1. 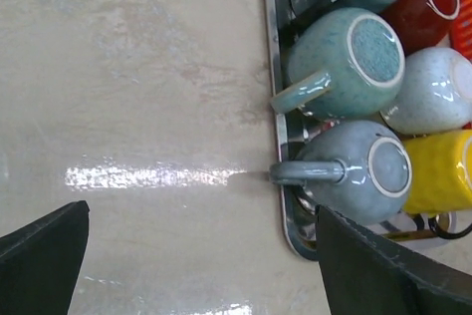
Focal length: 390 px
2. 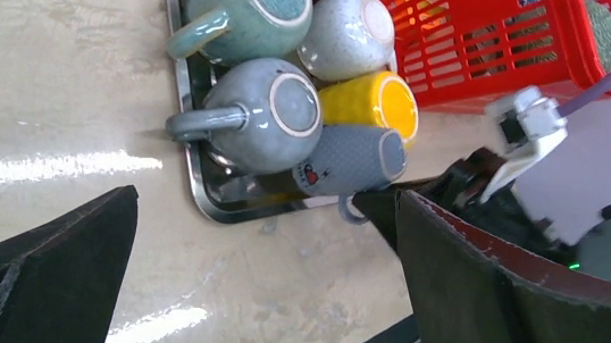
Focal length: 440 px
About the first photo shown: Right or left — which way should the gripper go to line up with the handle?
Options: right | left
right

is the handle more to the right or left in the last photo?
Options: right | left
left

